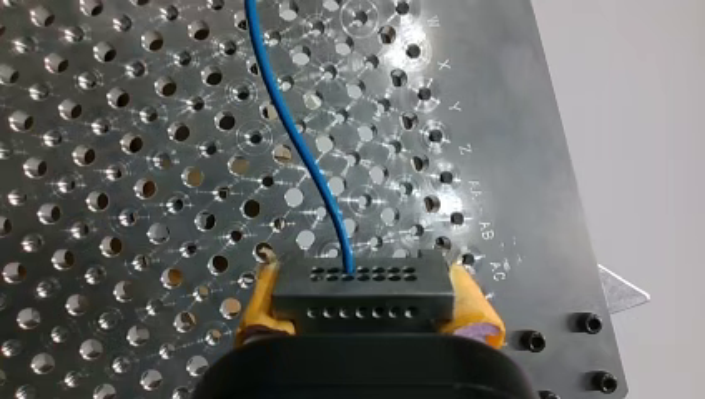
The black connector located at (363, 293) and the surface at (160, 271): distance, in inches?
distance from the black connector located at (363, 293) to the surface at (160, 271) is roughly 5.5 in
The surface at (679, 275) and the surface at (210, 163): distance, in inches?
distance from the surface at (679, 275) to the surface at (210, 163) is roughly 9.7 in
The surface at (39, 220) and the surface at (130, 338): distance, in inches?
distance from the surface at (39, 220) to the surface at (130, 338) is roughly 2.5 in
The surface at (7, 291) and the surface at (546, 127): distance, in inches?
distance from the surface at (7, 291) to the surface at (546, 127) is roughly 9.8 in
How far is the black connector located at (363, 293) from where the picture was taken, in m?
Along the camera's viewing axis, the black connector located at (363, 293) is 0.109 m out.
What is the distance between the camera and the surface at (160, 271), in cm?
The distance from the camera to the surface at (160, 271) is 21.7 cm.
